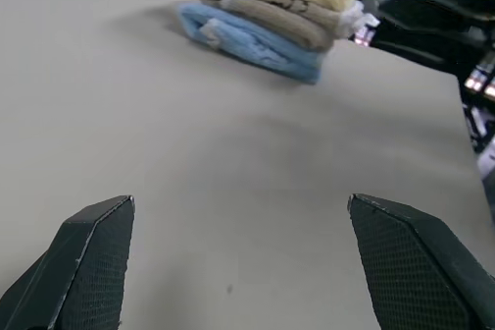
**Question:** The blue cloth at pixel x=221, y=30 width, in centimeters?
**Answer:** 3.8 cm.

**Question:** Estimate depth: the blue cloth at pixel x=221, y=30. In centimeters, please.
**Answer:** 39.8 cm.

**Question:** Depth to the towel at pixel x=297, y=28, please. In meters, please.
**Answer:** 0.382 m.

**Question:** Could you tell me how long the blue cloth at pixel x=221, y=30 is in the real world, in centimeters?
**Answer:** 16.5 cm.

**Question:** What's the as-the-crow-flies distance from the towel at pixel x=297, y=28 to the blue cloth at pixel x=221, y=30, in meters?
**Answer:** 0.077 m.

